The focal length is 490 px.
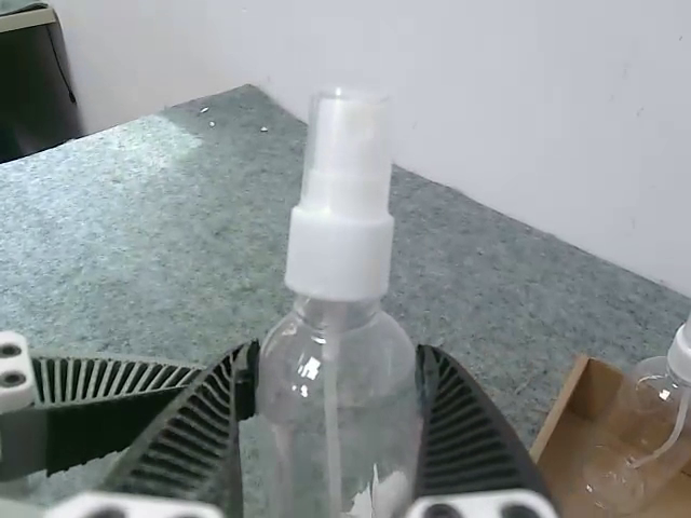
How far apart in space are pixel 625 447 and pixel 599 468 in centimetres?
2.6

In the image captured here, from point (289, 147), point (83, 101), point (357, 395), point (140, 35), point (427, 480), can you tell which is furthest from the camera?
point (83, 101)

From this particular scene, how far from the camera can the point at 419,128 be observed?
48.8cm

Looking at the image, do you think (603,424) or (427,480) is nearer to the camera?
(427,480)

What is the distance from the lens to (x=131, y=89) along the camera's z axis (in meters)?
0.884

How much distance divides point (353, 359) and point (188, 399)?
0.125 feet

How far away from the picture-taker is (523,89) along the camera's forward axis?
0.404m

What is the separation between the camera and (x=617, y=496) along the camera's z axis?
26.7cm

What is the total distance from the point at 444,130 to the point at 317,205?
1.288ft

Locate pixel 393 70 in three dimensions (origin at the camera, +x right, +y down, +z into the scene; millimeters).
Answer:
(38, -187, 482)

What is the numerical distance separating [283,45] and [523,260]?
382 mm

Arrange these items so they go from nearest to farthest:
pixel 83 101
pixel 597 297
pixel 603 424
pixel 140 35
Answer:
pixel 603 424 < pixel 597 297 < pixel 140 35 < pixel 83 101

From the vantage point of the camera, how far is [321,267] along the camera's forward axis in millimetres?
109

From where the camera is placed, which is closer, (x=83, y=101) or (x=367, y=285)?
(x=367, y=285)

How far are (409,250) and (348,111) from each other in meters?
0.303

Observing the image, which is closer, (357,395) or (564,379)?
(357,395)

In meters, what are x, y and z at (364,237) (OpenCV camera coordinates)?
(0.002, -0.005, 0.107)

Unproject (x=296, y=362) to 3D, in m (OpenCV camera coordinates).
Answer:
(-0.014, 0.025, 0.119)

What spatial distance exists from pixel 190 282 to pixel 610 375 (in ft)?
0.944

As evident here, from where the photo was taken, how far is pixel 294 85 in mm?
593

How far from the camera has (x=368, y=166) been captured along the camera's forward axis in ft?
0.341

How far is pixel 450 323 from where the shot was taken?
0.346 m

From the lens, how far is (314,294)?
0.111 metres
